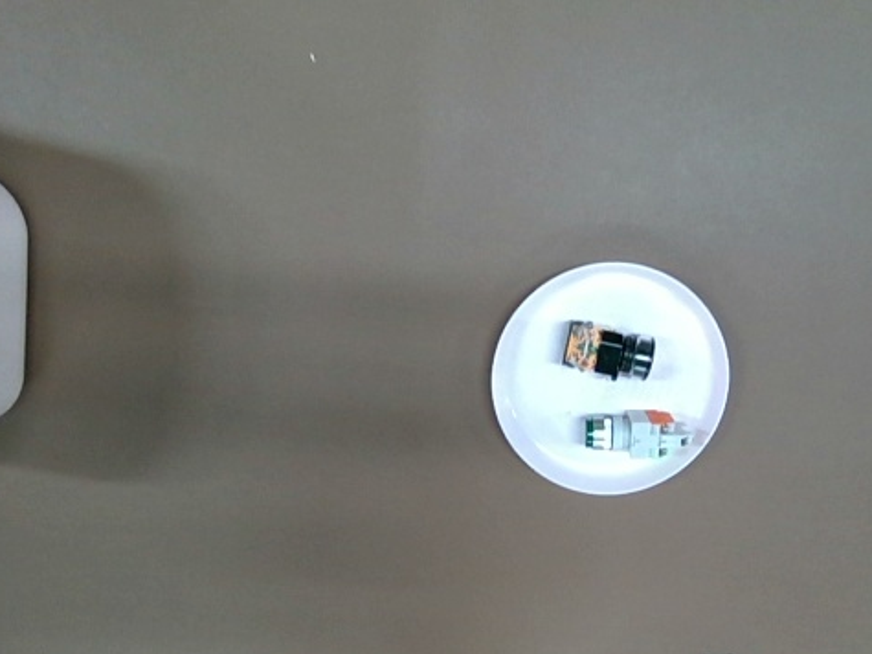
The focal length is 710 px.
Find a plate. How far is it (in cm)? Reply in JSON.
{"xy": [544, 399], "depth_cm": 56.4}
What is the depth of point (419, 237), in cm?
53.6
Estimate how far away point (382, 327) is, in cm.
55.3
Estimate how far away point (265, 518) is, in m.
0.594
